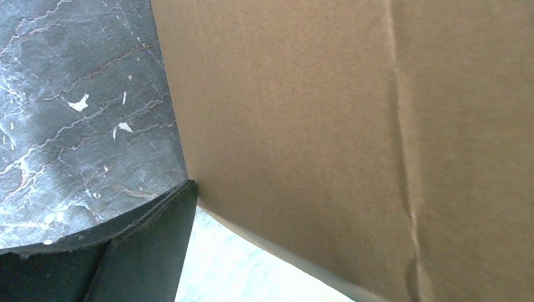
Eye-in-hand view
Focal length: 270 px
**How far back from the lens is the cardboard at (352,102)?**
About 7 centimetres.

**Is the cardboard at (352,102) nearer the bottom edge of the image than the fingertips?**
No.

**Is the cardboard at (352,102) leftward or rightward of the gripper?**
Right.

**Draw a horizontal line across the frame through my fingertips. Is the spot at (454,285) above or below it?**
Below.

